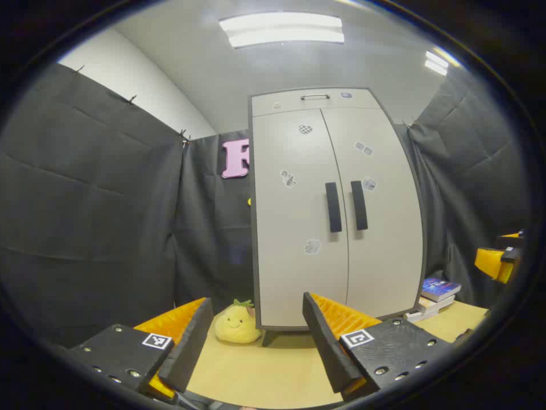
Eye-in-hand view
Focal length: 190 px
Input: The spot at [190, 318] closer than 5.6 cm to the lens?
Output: No
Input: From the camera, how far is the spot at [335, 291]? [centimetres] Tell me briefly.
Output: From where the picture was taken, the spot at [335, 291] is about 38 cm away.
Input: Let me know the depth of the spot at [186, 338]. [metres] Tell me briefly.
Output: Measured from the camera, the spot at [186, 338] is 0.06 m away.
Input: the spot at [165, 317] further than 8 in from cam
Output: No
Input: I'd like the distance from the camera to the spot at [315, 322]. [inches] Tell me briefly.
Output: Seen from the camera, the spot at [315, 322] lies at a depth of 4 in.
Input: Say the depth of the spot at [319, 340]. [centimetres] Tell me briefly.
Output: In this image, the depth of the spot at [319, 340] is roughly 8 cm.
